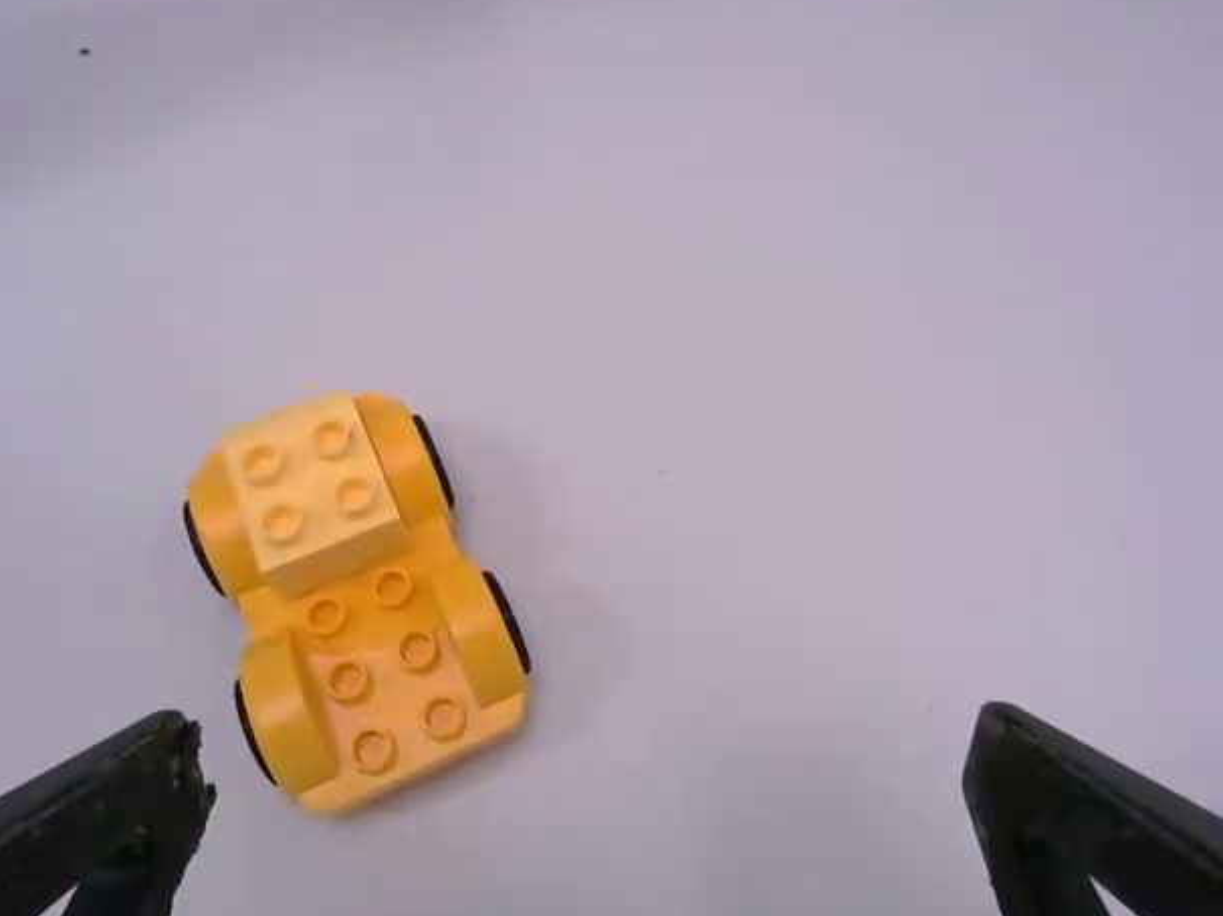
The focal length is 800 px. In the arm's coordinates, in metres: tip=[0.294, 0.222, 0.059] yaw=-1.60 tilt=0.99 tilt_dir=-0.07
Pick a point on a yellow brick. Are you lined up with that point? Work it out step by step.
Yellow brick: at (315, 499)
Spot straight below the gripper: (566, 834)
Gap right in the image ≈ -0.056 m
Gap up in the image ≈ 0.064 m
Image right, in the arm's axes = (cos(yaw), sin(yaw)) = (cos(-1.60), sin(-1.60)) = (-0.029, -1.000)
Image up, in the arm's axes = (-sin(yaw), cos(yaw)) = (1.000, -0.029)
Move = gap right · image right + gap up · image up = -0.056 · (-0.029, -1.000) + 0.064 · (1.000, -0.029) = (0.066, 0.054) m
Goal = tip + move = (0.294, 0.222) + (0.066, 0.054) = (0.360, 0.276) m
Length of the move = √(0.066² + 0.054²) = 0.085 m
Lined up (within 0.02 m)? 0.085 ≥ 0.02, so no
